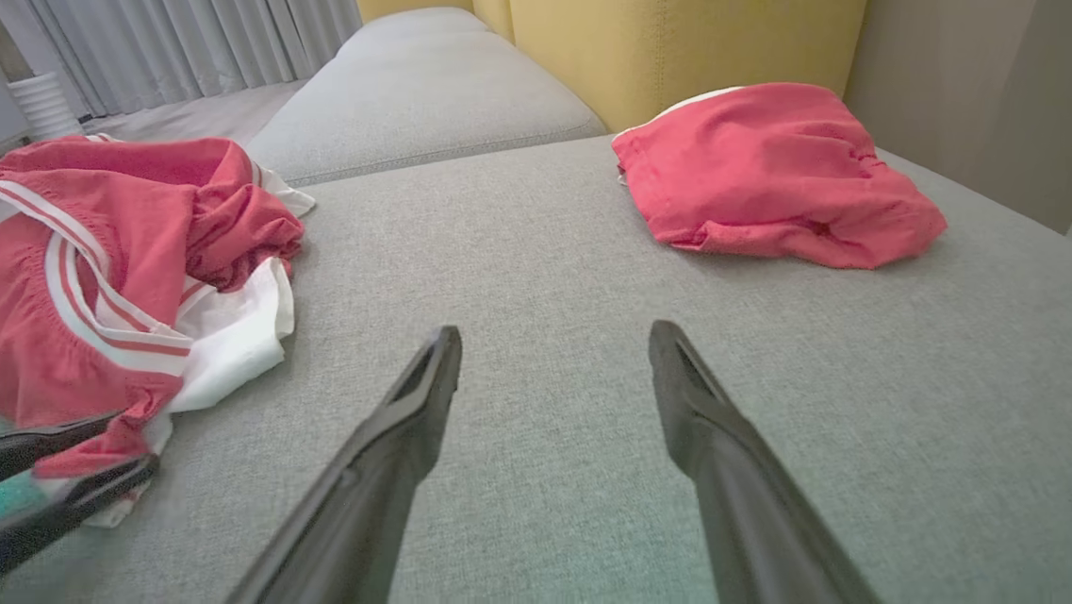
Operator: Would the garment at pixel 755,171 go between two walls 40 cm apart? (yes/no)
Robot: Yes.
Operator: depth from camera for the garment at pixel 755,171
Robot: 25.4 cm from the camera.
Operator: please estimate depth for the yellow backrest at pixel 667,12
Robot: About 53.8 cm.
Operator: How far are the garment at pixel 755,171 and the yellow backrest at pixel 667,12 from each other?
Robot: Around 39.0 cm, point to point.
